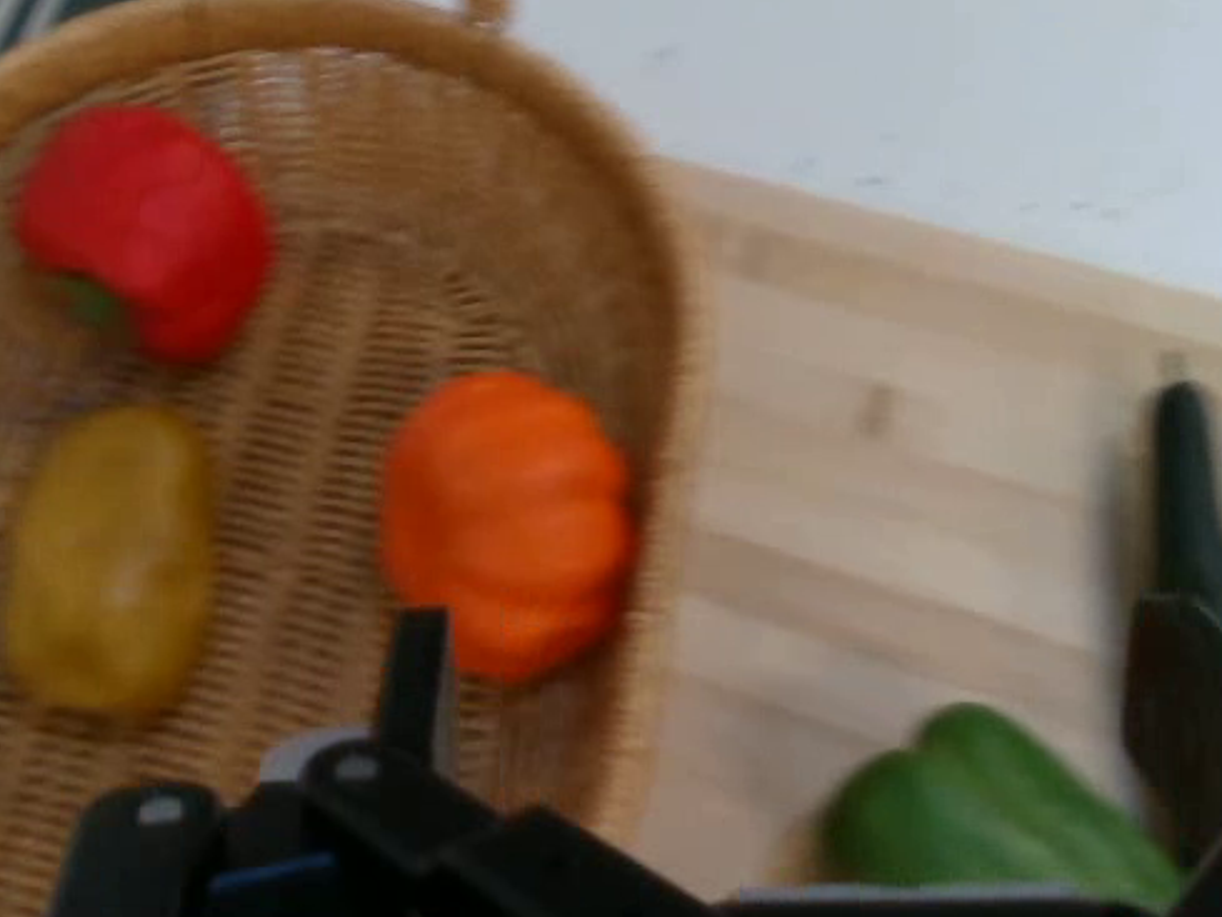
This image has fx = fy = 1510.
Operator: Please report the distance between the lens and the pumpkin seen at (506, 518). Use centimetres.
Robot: 38.3
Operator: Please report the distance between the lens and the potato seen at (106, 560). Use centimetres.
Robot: 40.3
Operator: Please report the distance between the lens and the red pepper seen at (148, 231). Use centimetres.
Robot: 45.0
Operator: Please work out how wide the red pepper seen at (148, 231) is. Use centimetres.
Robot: 7.8
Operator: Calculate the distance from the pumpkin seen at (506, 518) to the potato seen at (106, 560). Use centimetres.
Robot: 10.9
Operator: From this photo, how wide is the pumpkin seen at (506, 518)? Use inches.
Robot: 2.7
